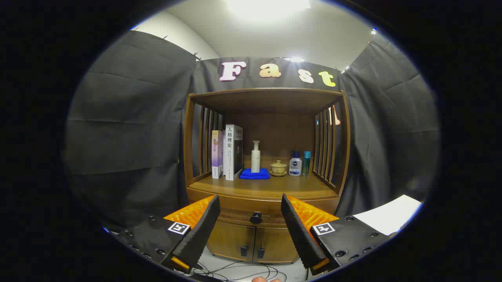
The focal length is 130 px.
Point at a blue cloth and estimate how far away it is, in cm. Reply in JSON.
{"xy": [246, 175], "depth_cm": 44.7}
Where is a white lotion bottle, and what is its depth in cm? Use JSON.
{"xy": [255, 153], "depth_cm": 50.2}
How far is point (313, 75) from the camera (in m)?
0.884
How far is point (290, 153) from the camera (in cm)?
56.7
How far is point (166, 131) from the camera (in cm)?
76.0
